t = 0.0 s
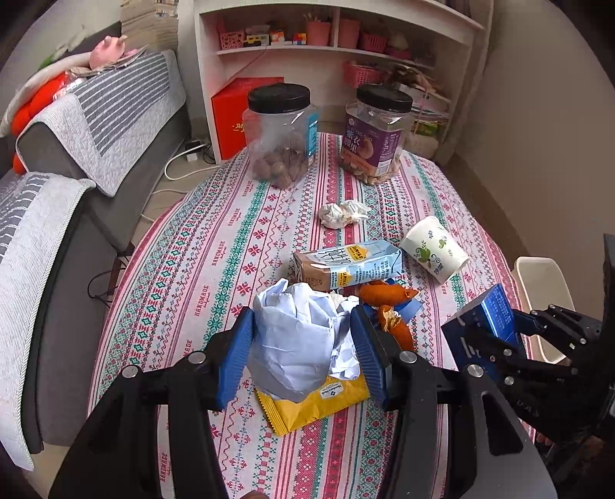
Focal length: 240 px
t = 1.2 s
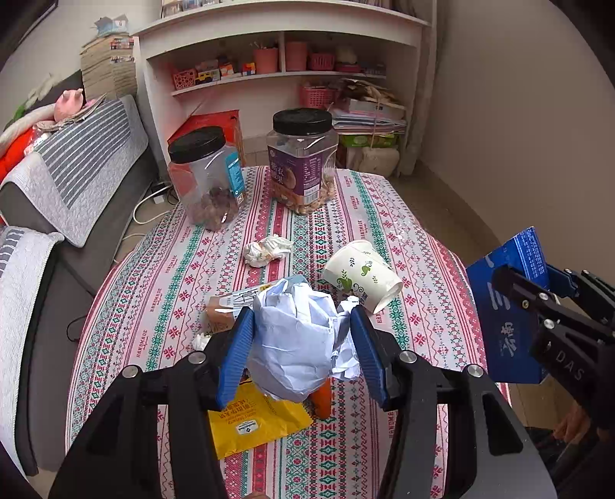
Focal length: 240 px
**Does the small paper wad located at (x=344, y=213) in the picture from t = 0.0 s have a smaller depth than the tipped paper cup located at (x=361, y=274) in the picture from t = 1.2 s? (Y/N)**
N

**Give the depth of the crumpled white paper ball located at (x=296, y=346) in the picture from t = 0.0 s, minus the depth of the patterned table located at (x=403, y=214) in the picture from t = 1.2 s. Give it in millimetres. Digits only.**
-297

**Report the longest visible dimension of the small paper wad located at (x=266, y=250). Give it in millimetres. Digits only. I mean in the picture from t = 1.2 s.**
72

